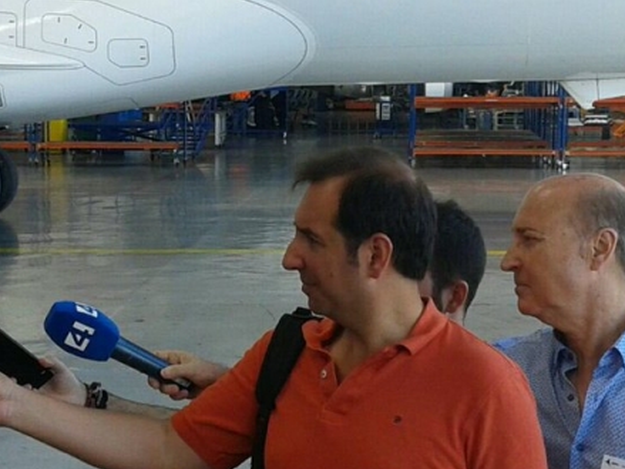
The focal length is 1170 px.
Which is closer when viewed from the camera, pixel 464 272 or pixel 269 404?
pixel 269 404

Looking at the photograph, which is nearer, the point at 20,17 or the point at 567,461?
the point at 567,461

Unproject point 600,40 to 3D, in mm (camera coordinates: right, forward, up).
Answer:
(2091, 8426, 1408)

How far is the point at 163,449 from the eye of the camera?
2.28 meters

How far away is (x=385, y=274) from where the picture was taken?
1.95 m

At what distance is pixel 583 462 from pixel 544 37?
6711 millimetres

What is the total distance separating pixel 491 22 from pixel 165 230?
14.0ft

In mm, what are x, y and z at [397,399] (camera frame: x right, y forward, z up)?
(136, 1864, -262)

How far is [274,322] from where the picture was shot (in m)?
7.36

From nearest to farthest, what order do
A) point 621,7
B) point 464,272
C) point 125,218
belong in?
point 464,272, point 621,7, point 125,218

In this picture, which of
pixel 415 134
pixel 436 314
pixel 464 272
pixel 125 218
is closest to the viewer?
pixel 436 314

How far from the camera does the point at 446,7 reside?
8252mm

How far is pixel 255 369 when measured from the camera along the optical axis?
86.0 inches

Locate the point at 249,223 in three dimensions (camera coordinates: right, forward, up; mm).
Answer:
(-616, 11638, 113)

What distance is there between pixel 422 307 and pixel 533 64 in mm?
7070

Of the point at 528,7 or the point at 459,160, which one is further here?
the point at 459,160

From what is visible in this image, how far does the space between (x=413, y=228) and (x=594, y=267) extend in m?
0.44

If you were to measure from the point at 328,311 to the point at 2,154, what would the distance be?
10.5 metres

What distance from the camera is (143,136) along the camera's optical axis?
19.3 m

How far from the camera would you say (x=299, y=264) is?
1.98 meters

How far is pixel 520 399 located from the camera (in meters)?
1.84

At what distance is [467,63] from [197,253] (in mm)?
2809

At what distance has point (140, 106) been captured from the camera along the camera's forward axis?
9.16 metres
